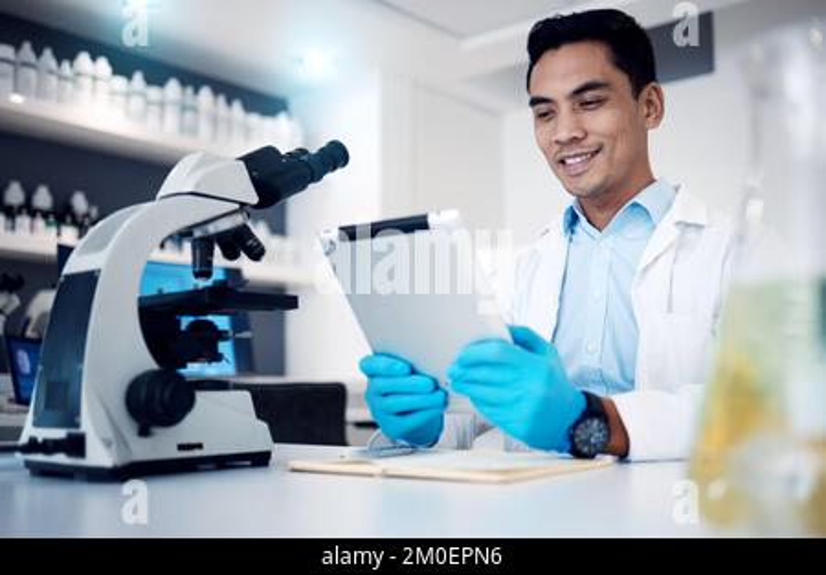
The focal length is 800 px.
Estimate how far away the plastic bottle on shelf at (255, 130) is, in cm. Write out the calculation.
Endpoints: (253, 112), (254, 144)
True size: about 15.8 cm
Size in pixels = sqrt((254 - 253)^2 + (144 - 112)^2) = 32 px
Depth = focal length * true size / size in pixels = 800 * 15.8 / 32 = 395.0 cm
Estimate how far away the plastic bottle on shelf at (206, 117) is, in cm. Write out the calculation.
Endpoints: (206, 86), (207, 141)
True size: about 25.9 cm
Size in pixels = sqrt((207 - 206)^2 + (141 - 86)^2) = 55 px
Depth = focal length * true size / size in pixels = 800 * 25.9 / 55 = 376.7 cm
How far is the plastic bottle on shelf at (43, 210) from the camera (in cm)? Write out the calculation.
Endpoints: (42, 184), (45, 233)
True size: about 20.4 cm
Size in pixels = sqrt((45 - 42)^2 + (233 - 184)^2) = 49 px
Depth = focal length * true size / size in pixels = 800 * 20.4 / 49 = 333.1 cm
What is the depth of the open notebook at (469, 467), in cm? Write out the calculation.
Endpoints: (287, 465), (608, 465)
True size: about 38.3 cm
Size in pixels = 608 - 287 = 321 px
Depth = focal length * true size / size in pixels = 800 * 38.3 / 321 = 95.5 cm
